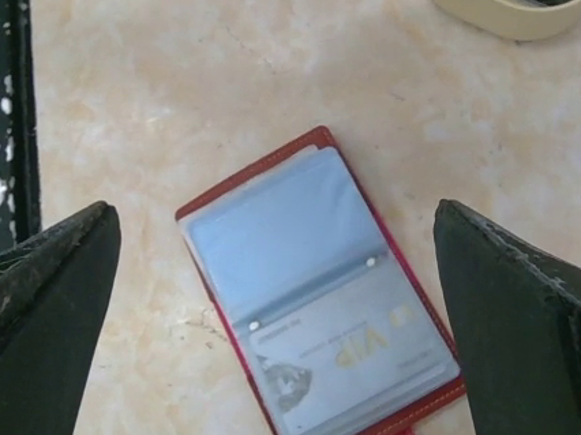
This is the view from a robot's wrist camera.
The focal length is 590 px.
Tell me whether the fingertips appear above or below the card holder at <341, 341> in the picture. The fingertips appear above the card holder at <341, 341> in the picture.
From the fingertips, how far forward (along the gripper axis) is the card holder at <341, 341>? 3.2 cm from the fingertips.
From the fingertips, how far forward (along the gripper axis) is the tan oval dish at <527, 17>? 17.5 cm from the fingertips.
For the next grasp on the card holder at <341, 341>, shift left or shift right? My answer: right.
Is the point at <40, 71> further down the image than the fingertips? No.
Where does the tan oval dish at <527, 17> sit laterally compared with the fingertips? 13.3 cm to the right, more or less.
